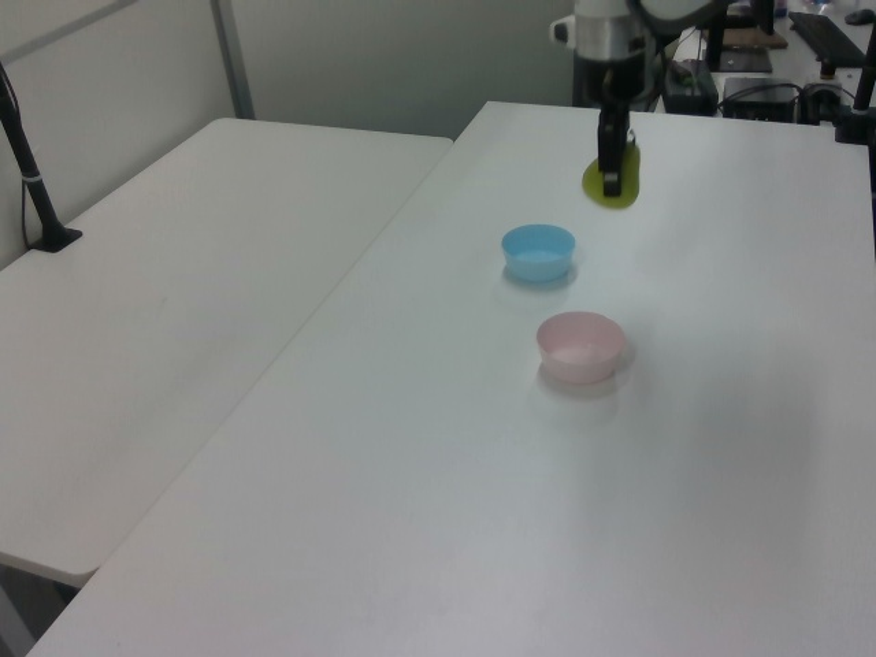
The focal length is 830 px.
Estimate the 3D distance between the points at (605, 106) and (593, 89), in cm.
2.5
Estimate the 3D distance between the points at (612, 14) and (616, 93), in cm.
9.5
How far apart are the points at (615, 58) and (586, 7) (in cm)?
6.5
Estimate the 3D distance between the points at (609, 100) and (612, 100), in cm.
0.3
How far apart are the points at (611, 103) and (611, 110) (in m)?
0.009
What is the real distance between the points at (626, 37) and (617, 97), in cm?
7.3
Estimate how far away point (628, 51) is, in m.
0.959
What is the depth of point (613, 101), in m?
0.999
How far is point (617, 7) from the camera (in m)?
0.931
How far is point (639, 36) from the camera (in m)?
0.956
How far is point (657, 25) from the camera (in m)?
0.846
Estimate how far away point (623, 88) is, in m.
0.990
